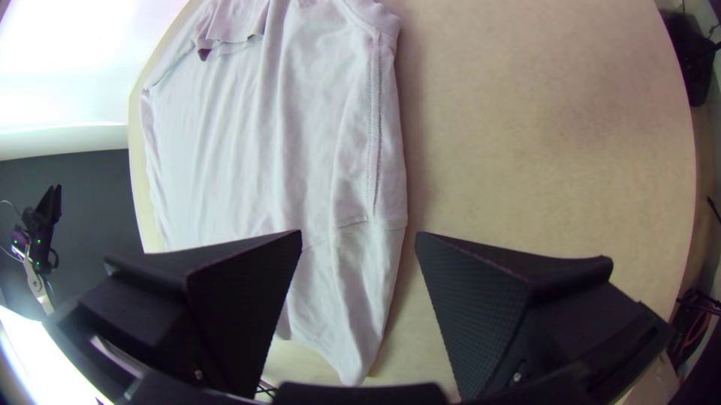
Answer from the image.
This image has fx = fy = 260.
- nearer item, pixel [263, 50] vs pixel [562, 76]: Pixel [562, 76].
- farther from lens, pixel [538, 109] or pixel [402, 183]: Pixel [402, 183].
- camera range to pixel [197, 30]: 324 mm.
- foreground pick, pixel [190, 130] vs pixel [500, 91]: Pixel [500, 91].
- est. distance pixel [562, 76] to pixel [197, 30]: 487 mm.
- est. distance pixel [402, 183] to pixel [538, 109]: 107 mm.
